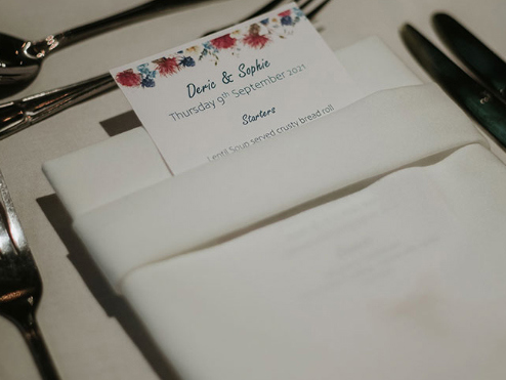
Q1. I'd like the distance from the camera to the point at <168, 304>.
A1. About 25.5cm

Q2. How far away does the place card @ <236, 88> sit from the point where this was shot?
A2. About 30.8cm

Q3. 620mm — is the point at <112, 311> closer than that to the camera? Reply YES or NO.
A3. YES

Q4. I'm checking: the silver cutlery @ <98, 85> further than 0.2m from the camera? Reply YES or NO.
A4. YES

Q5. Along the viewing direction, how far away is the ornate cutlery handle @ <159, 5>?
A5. About 38.6cm

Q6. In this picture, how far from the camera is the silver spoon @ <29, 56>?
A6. About 35.4cm

